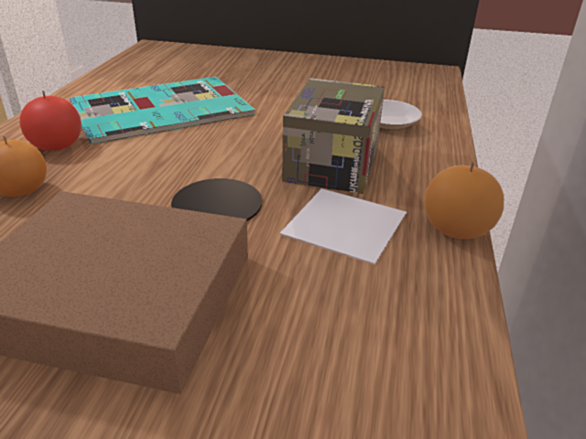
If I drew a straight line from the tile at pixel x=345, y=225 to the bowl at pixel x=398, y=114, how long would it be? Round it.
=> 32 cm
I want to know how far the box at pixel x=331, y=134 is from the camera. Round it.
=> 59 cm
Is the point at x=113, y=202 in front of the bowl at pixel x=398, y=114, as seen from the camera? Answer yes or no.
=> yes
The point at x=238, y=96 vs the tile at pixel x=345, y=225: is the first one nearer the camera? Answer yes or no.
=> no
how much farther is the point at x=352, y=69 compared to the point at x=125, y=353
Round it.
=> 64 cm
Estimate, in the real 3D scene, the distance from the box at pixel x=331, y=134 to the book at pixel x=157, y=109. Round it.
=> 33 cm
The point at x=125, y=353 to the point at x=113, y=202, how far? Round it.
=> 18 cm
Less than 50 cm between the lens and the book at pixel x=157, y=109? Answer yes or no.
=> no
